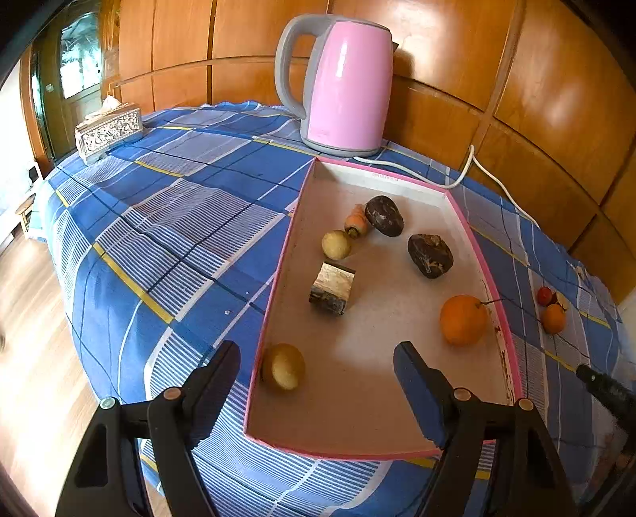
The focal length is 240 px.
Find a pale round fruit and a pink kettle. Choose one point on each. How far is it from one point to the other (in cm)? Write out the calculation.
Pale round fruit: at (336, 246), depth: about 18.9 cm
Pink kettle: at (343, 110), depth: about 29.6 cm
Difference across the image: about 22.2 cm
Depth difference = 29.6 - 18.9 = 10.7 cm
Total distance = sqrt(difference across the image^2 + depth difference^2) = sqrt(22.2^2 + 10.7^2) = 24.6 cm
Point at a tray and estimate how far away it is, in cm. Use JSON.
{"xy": [349, 410], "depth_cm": 13.1}
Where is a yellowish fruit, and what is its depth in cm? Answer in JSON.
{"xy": [283, 363], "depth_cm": 12.1}
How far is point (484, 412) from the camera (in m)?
0.06
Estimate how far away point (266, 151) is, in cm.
33.9
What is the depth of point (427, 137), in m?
0.42
